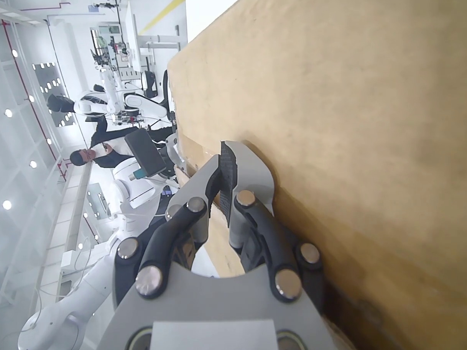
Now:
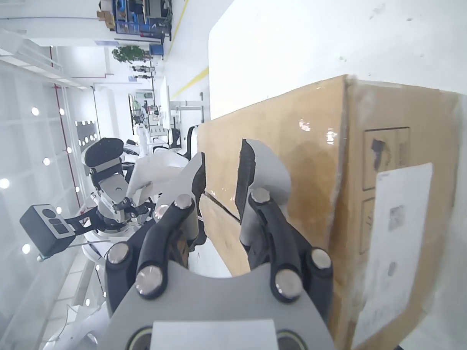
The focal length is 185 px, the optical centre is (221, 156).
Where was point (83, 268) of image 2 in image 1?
[70, 217]
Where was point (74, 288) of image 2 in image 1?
[65, 236]
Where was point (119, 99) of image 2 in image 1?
[79, 35]
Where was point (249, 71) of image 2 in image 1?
out of view
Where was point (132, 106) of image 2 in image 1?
[96, 43]
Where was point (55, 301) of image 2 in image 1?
[47, 249]
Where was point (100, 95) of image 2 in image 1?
[57, 30]
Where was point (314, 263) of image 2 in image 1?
on the gripper
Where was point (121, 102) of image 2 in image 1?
[83, 38]
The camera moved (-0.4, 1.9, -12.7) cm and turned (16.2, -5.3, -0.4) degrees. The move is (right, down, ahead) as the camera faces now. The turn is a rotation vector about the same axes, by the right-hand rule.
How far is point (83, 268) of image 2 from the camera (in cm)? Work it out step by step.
In image 1: (70, 217)
Lens distortion: too large to triangulate
Depth by eye ≈ 521.4 cm
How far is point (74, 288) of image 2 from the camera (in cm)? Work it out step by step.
In image 1: (65, 236)
Lens distortion: too large to triangulate
Depth by eye ≈ 465.6 cm
